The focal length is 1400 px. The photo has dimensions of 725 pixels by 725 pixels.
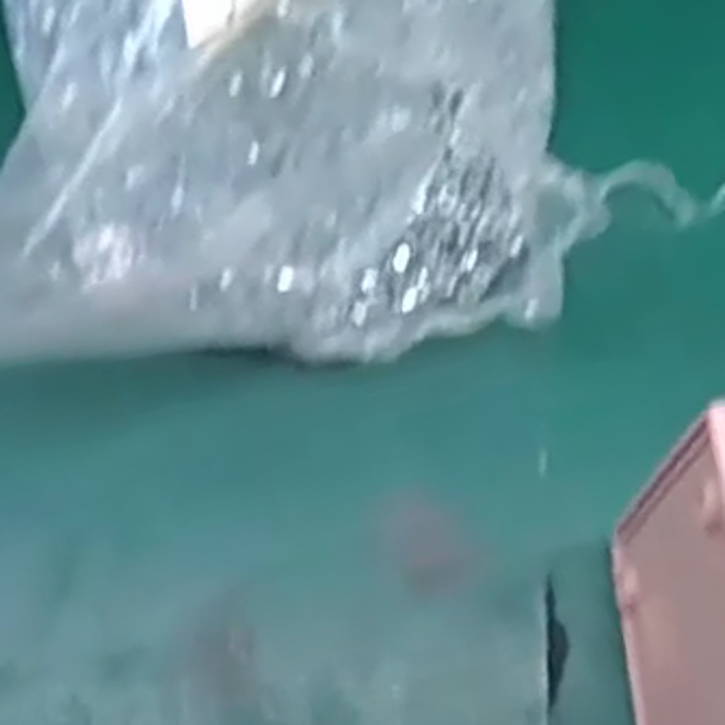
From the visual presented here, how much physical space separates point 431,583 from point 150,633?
0.240 ft

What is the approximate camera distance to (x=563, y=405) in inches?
15.82

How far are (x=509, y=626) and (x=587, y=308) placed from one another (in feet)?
0.317

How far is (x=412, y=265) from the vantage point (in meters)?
0.397

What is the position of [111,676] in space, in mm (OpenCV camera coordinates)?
(-63, 78, 373)

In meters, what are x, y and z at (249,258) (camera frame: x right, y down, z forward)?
(-0.032, -0.030, 0.396)

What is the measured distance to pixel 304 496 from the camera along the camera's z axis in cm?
38.5

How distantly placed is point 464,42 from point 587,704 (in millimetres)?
184

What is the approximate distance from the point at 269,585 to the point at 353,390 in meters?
0.058

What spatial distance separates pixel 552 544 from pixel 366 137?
12.4 centimetres

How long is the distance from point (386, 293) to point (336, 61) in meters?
0.069

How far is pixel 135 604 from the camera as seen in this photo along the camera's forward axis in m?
0.378

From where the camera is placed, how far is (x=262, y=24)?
39.6 cm

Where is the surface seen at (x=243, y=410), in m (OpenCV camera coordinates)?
(-0.033, 0.013, 0.397)

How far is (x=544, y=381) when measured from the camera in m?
0.404

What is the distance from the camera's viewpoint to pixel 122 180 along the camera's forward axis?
0.387m

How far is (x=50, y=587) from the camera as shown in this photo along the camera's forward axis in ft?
1.247

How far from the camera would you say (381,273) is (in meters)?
0.396
